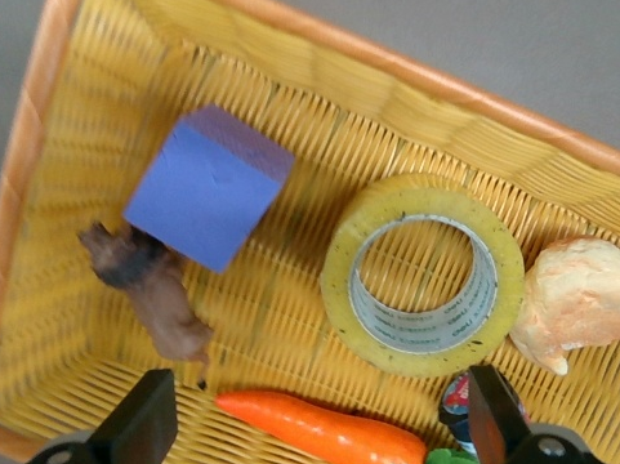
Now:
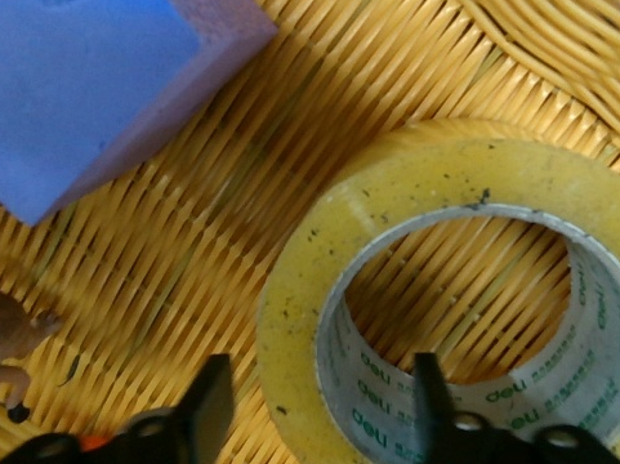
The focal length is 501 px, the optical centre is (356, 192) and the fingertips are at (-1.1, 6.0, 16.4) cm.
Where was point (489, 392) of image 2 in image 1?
[445, 309]
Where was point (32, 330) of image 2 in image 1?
[209, 333]
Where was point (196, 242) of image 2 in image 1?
[276, 270]
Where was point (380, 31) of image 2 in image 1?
[343, 144]
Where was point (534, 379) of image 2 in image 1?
[464, 297]
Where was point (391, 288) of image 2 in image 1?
[382, 268]
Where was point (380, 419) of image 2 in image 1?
[390, 330]
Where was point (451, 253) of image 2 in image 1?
[408, 243]
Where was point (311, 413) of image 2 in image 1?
[356, 329]
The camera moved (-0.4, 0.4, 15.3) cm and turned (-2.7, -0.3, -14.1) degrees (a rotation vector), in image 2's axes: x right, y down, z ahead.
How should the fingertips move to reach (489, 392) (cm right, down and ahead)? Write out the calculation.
Same point in image 1: (445, 309)
Lens distortion: small
With the camera's turn undone = (445, 309) rotated by (2.7, 0.3, 14.1) degrees = (419, 303)
Shift in y = 303 - 392 = -89 px
Pixels from centre = 303 - 192 = 111 px
Depth = (focal length × move down - pixels from centre × move ahead) / shift = (501 × 0.4 - 111 × 15.3) / (-89) = (200.4 - 1698.3) / (-89) = -1497.9 / (-89) = 16.8 cm
Right of the camera = (x - centre x) × depth / focal length = (489 - 356) × 16.8 / 501 = 4.5 cm
Down from the camera = (y - centre y) × depth / focal length = (392 - 192) × 16.8 / 501 = 6.7 cm
Offset = (right, down, depth) - fingertips = (4.5, 6.7, 16.8) - (-1.1, 6.0, 16.4) = (5.6, 0.7, 0.4) cm
Would the fingertips close on that exact spot? no
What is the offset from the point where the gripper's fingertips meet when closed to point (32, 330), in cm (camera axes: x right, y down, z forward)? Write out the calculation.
Same point in image 1: (209, 333)
Lens distortion: small
With the camera's turn undone = (209, 333) rotated by (2.7, 0.3, 14.1) degrees = (187, 269)
Shift in x = 187 - 32 = 155 px
Pixels from centre = 187 - 356 = -169 px
Depth = (focal length × move right - pixels from centre × move ahead) / shift = (501 × (-0.4) - (-169) × 15.3) / 155 = (-200.4 - (-2585.7)) / 155 = 2385.3 / 155 = 15.4 cm
Right of the camera ≈ -10.1 cm
Down from the camera ≈ 4.3 cm
Offset = (right, down, depth) - fingertips = (-10.1, 4.3, 15.4) - (-1.1, 6.0, 16.4) = (-9.0, -1.7, -1.0) cm
Would the fingertips close on that exact spot? no
